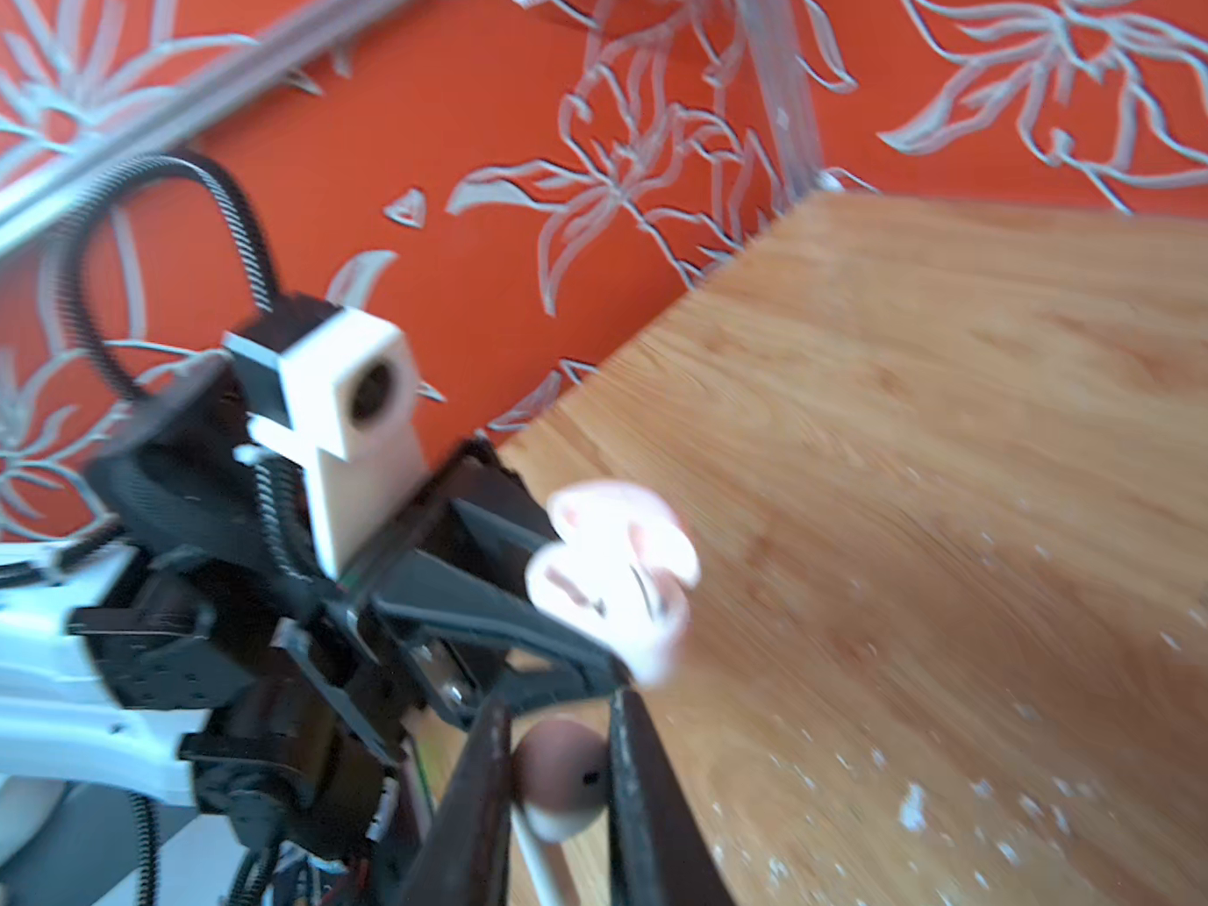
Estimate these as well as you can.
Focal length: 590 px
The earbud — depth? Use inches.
About 3.5 inches
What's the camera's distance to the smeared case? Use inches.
About 6.5 inches
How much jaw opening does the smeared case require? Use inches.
About 1.8 inches
